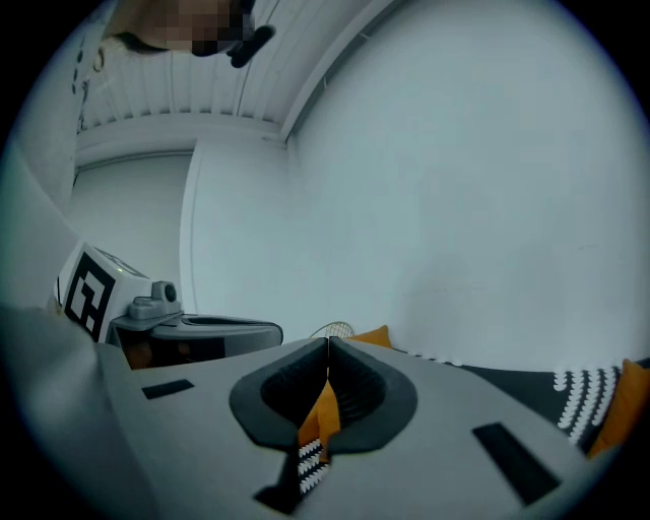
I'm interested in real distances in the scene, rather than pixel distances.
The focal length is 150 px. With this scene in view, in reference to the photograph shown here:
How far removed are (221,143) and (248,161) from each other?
407 millimetres

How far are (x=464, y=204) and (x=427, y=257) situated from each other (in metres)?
0.267

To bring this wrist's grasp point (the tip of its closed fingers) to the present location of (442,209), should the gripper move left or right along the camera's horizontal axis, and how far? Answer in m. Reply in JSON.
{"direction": "right", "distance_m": 0.485}

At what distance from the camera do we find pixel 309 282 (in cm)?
143.4

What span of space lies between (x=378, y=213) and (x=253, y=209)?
1236mm

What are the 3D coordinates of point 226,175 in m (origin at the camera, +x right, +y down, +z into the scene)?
(-1.039, -0.890, 1.321)

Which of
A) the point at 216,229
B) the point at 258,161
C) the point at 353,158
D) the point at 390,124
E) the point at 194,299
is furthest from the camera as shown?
the point at 258,161

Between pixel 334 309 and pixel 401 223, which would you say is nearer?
pixel 401 223

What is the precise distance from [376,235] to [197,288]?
1461 mm

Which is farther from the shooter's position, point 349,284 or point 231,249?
point 231,249

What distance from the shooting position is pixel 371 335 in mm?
699

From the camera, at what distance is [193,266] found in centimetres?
108.9

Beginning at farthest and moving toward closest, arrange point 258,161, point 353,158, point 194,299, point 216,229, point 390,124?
1. point 258,161
2. point 216,229
3. point 194,299
4. point 353,158
5. point 390,124

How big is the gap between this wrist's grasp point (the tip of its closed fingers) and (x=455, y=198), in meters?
0.706

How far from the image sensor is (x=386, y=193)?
75.9 cm

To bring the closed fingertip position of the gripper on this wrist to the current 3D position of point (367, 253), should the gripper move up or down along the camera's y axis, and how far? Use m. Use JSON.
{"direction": "up", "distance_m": 0.094}

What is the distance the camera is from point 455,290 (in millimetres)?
497

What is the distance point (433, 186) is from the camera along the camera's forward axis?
1.813 feet

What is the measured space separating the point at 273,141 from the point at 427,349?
251.2 cm

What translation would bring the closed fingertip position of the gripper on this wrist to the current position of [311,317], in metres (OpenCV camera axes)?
(-0.142, 0.501, 1.332)

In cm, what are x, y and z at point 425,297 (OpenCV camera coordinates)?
(43.7, 16.3, 60.7)

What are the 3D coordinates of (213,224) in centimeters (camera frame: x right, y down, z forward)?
(-104.6, -32.9, 122.3)

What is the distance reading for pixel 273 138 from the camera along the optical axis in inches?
64.73

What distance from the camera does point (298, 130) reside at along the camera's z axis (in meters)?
1.638

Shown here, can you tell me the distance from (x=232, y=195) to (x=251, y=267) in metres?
0.760

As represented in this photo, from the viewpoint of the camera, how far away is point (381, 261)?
0.810m

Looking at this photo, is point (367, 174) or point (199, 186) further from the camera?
point (199, 186)
